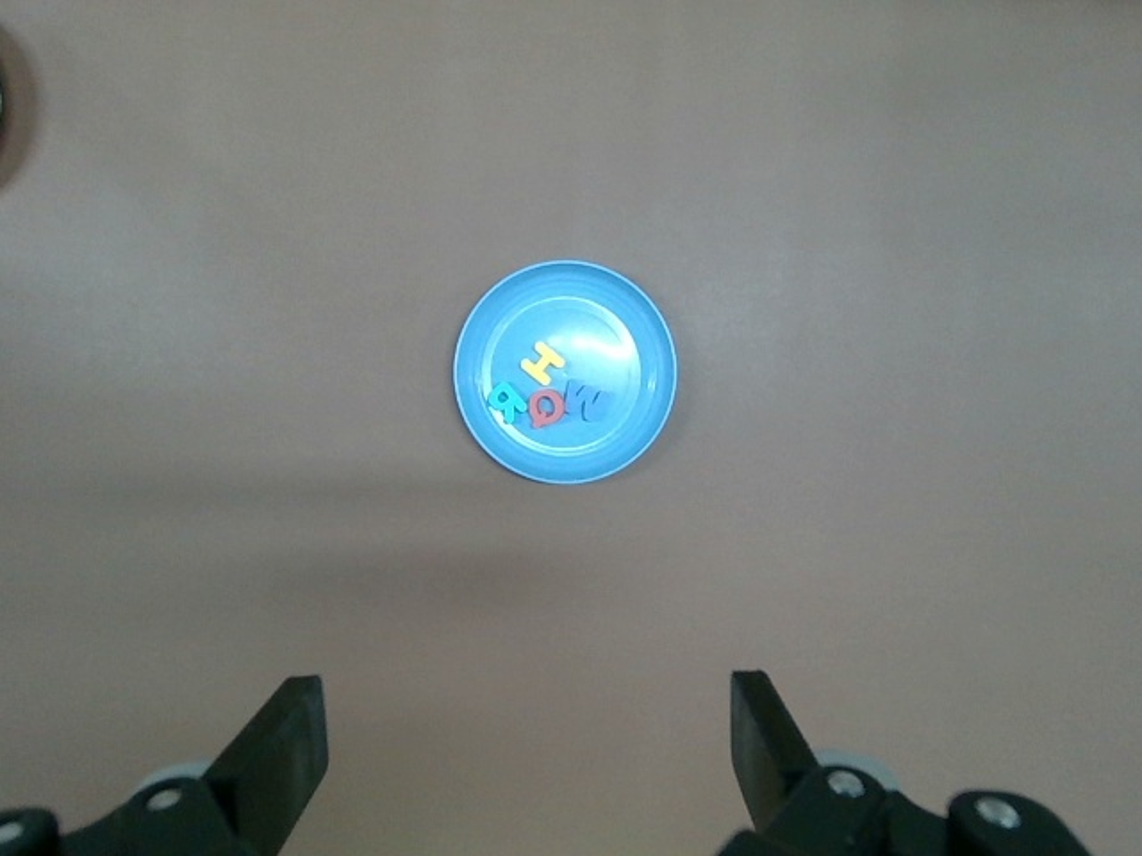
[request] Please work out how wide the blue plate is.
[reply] About 19.7 cm across.
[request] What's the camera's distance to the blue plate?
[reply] I'd say 62.8 cm.
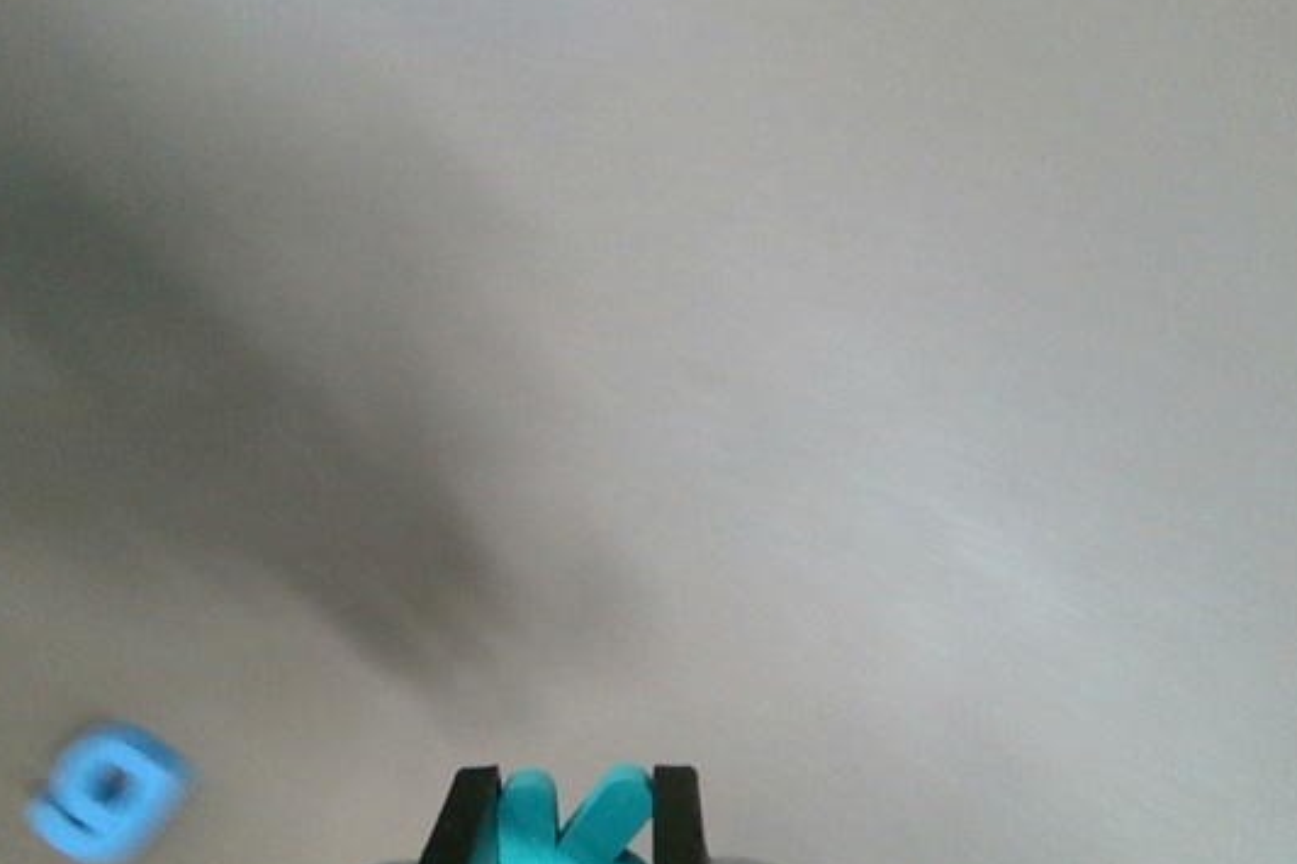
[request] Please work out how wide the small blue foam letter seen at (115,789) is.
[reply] About 3.0 cm across.
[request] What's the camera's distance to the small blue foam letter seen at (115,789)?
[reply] I'd say 23.0 cm.
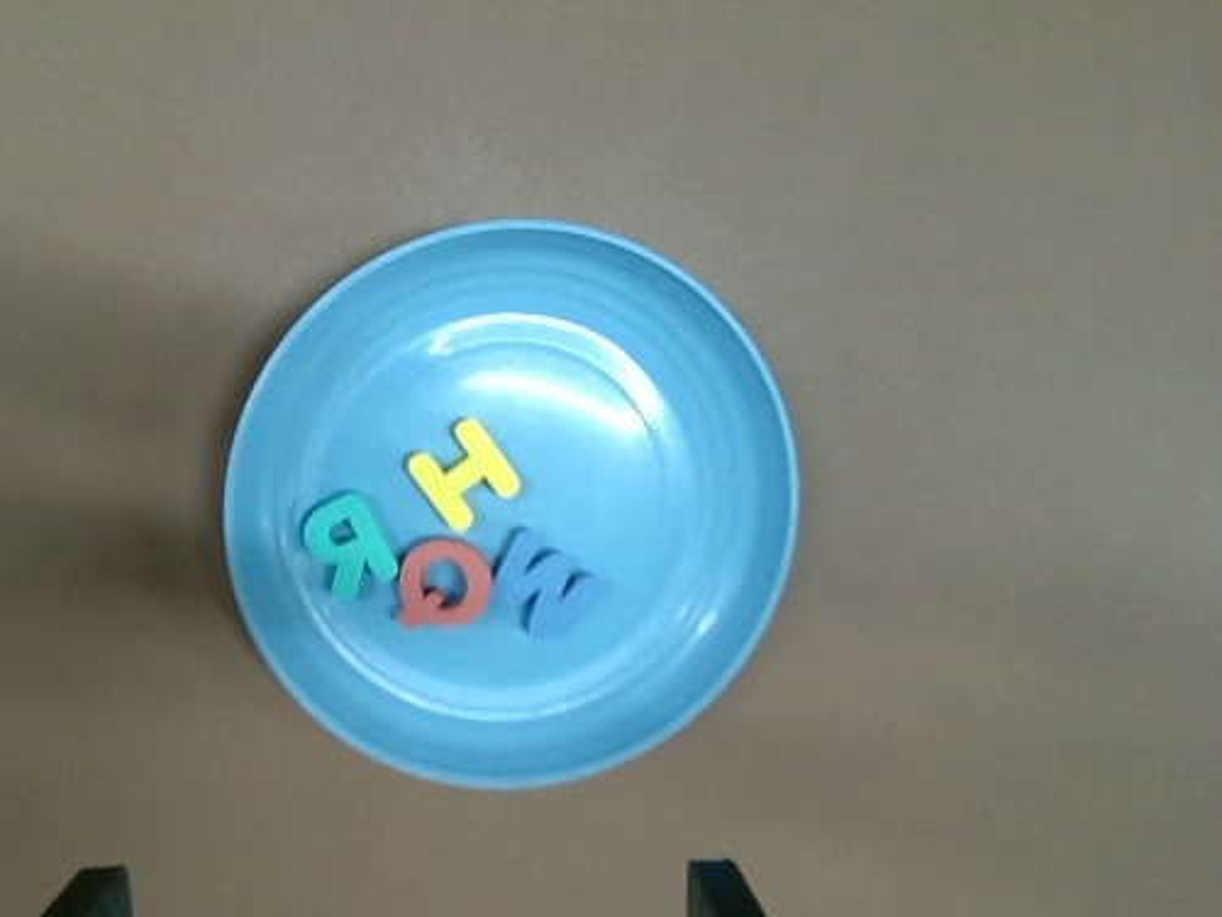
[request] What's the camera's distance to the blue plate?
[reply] I'd say 32.9 cm.
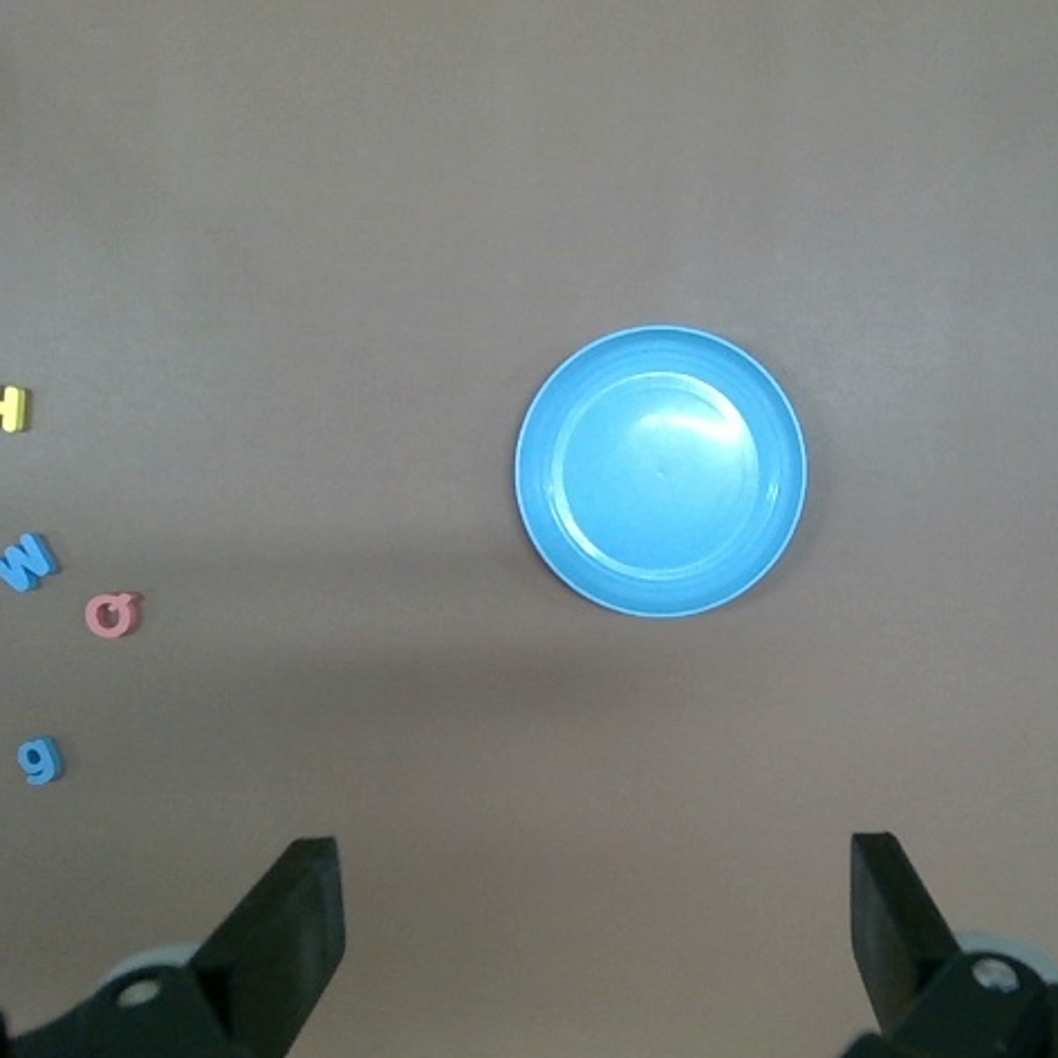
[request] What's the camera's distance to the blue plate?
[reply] I'd say 60.5 cm.
